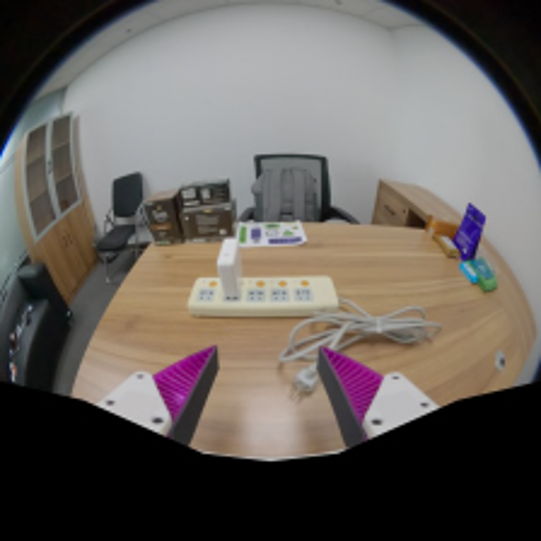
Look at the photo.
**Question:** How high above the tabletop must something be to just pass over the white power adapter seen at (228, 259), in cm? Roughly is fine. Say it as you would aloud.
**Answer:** eleven centimetres

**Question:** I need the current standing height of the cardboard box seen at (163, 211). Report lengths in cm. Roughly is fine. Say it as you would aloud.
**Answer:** fifteen centimetres

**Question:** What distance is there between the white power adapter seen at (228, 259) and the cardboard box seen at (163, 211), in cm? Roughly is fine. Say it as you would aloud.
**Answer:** thirty-two centimetres

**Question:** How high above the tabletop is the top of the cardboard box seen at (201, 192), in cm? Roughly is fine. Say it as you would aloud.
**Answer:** sixteen centimetres

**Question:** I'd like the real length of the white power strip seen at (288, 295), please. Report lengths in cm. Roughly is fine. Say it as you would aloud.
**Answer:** twenty-seven centimetres

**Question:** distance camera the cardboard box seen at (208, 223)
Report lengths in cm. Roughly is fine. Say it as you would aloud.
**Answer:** fifty-three centimetres

